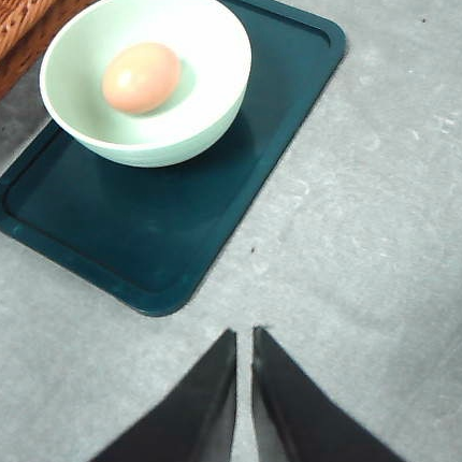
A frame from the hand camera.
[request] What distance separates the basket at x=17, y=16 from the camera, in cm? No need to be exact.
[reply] ~33 cm.
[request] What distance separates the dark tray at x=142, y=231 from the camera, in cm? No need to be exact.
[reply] ~32 cm.
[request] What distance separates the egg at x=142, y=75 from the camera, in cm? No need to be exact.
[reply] ~33 cm.
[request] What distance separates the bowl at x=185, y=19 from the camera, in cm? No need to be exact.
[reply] ~34 cm.
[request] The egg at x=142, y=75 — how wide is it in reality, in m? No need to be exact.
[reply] ~0.05 m.
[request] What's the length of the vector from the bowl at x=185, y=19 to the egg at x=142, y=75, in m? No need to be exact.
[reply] ~0.05 m.
